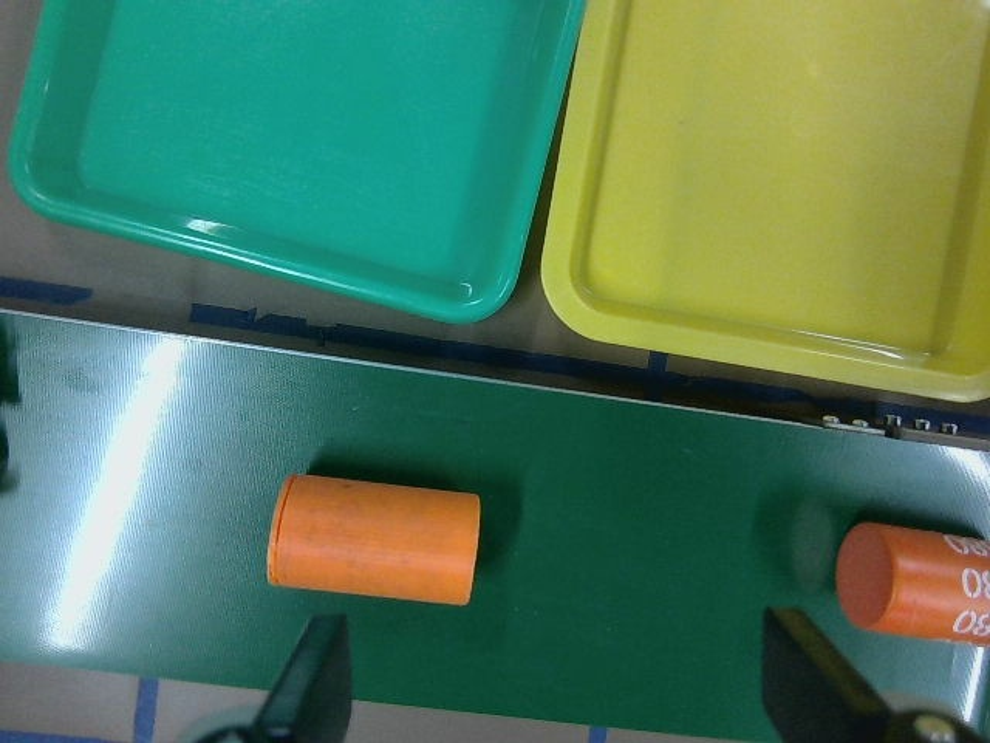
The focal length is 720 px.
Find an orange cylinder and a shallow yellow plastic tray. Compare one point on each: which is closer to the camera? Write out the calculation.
Orange cylinder: at (345, 534), depth ≈ 28.4 cm
Shallow yellow plastic tray: at (771, 197), depth ≈ 38.7 cm
Compare the depths: 28.4 < 38.7
Closer to the camera: orange cylinder
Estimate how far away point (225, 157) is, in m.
0.367
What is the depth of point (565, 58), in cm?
34.8
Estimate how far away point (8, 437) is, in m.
0.302
